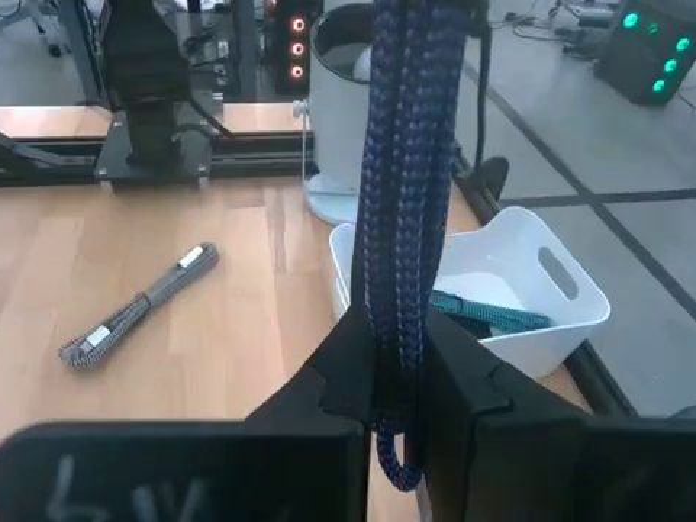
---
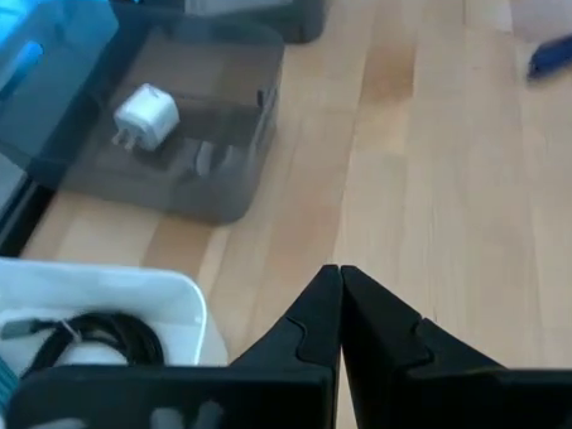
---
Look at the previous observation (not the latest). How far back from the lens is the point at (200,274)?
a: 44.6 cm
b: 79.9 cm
a
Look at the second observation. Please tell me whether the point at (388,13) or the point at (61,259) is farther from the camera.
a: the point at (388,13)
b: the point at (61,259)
a
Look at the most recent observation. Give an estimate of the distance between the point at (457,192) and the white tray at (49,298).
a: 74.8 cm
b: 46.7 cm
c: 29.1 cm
c
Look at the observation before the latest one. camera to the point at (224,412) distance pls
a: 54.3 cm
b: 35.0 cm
b
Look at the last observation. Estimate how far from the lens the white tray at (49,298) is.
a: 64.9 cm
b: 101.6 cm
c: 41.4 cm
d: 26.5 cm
d
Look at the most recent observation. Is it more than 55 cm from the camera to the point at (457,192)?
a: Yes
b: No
b
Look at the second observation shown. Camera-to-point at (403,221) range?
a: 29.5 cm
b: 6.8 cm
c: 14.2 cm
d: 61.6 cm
a
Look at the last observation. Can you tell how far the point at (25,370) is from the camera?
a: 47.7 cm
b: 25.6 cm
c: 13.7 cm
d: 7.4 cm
b
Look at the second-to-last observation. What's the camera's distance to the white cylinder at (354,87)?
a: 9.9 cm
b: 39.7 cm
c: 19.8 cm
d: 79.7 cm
b
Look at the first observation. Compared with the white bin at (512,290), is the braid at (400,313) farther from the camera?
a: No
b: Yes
a
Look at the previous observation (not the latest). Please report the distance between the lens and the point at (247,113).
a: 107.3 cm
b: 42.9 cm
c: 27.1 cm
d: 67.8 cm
d
